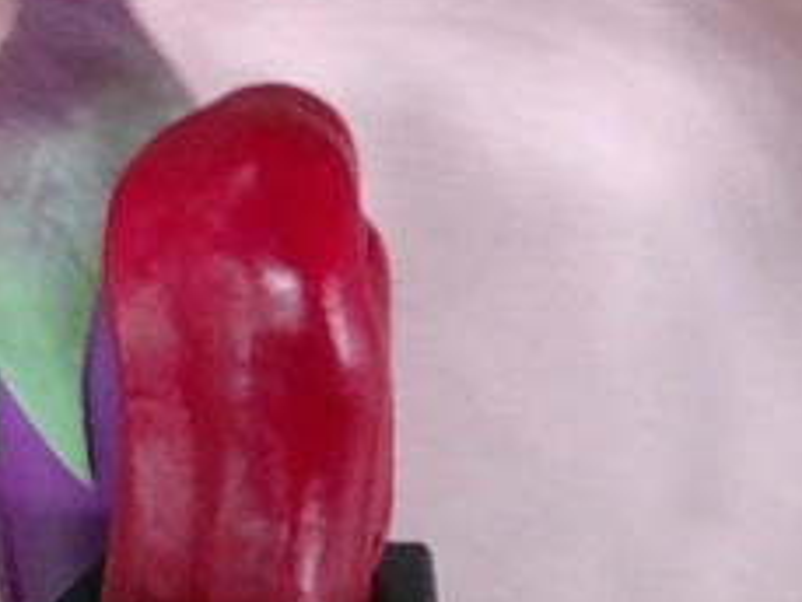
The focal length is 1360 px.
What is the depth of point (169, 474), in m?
0.119
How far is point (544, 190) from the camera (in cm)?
20.6
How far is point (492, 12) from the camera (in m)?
0.196
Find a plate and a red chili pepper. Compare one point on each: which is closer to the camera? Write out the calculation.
Plate: at (751, 386), depth ≈ 21.4 cm
Red chili pepper: at (243, 285), depth ≈ 11.8 cm
Comparison: 11.8 < 21.4
Answer: red chili pepper
